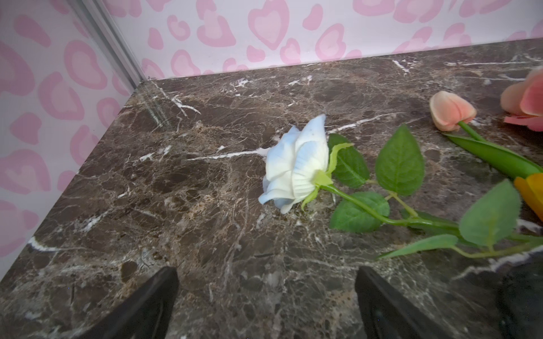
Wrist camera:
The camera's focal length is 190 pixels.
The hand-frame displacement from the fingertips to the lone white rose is 2.6 centimetres right, 2.0 centimetres up and 8.0 centimetres forward.
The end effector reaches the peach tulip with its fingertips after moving 20.3 centimetres right, 4.8 centimetres up and 14.9 centimetres forward.
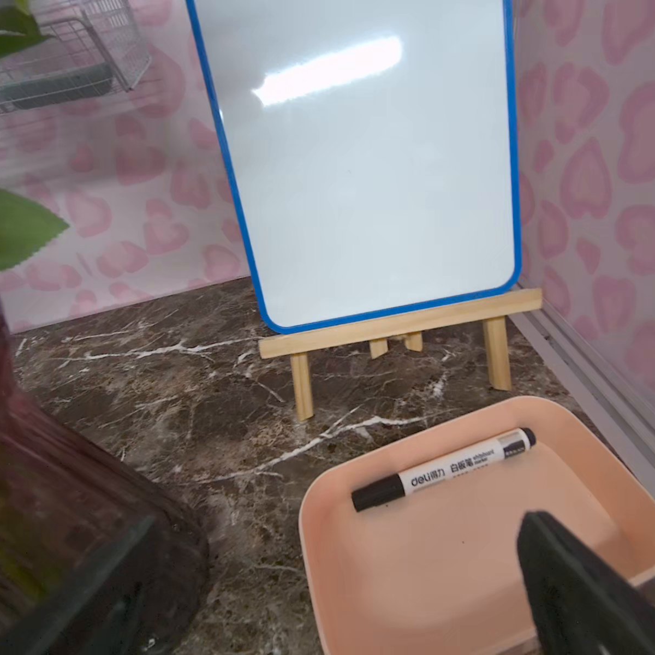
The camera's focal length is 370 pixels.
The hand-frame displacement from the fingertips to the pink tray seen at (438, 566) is 6.6 centimetres right, 14.7 centimetres down and 8.6 centimetres forward.
